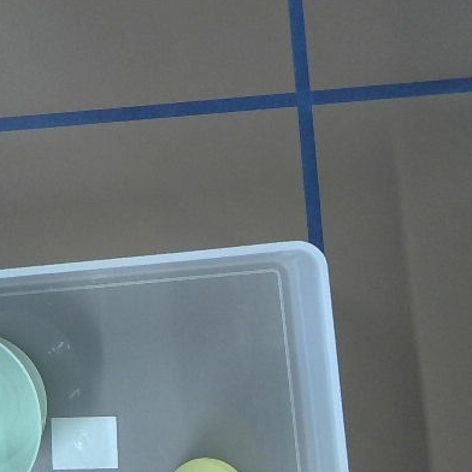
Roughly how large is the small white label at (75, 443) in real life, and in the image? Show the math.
Actual size: about 4.4 cm
Opposite edges: (52, 443), (117, 443)
Size in the image = 117 - 52 = 65 px
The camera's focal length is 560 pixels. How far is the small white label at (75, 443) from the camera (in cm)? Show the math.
Depth = focal length * actual size / size in the image = 560 * 4.4 / 65 = 37.9 cm
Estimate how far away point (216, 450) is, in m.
0.37
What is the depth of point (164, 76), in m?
0.39
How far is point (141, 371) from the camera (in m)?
0.38
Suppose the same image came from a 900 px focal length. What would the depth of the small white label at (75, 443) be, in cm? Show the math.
Depth = focal length * actual size / size in the image = 900 * 4.4 / 65 = 60.9 cm
